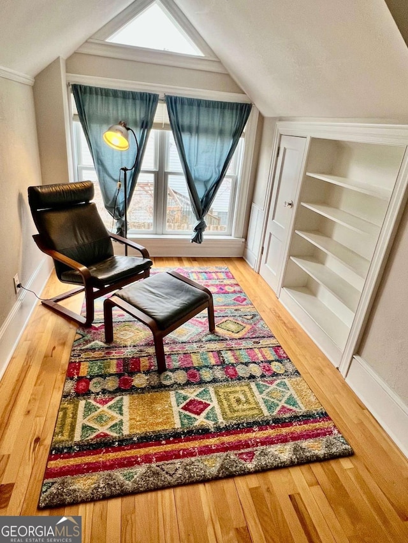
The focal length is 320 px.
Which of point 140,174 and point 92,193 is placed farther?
point 140,174

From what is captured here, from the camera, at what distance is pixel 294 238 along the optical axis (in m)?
3.01

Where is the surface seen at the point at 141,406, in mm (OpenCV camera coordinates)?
(-362, 779, 1852)

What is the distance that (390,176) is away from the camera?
87.7 inches

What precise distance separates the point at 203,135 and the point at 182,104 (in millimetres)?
375

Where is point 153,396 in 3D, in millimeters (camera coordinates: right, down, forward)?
(-301, 751, 1930)

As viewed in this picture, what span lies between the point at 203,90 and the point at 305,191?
5.05 feet

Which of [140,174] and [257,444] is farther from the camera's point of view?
[140,174]

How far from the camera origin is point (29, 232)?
2686 millimetres

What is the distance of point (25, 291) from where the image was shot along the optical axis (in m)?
2.50

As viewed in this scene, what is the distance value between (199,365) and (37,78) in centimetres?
279

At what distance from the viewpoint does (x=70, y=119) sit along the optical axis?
3193mm

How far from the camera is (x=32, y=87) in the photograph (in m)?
2.80

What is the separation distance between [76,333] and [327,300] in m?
2.17

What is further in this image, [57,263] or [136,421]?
[57,263]

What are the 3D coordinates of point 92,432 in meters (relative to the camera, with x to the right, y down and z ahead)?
(-0.58, 0.84, 1.67)

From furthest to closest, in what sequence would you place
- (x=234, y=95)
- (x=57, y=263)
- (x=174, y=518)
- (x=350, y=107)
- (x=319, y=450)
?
(x=234, y=95)
(x=57, y=263)
(x=350, y=107)
(x=319, y=450)
(x=174, y=518)

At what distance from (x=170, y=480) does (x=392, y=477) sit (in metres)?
1.10

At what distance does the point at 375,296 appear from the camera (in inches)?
78.0

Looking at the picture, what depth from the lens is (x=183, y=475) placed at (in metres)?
1.51

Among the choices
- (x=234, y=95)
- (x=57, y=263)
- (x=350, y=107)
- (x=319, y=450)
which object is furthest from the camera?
(x=234, y=95)

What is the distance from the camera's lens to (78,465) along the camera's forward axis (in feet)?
4.95

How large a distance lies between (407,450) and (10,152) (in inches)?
121
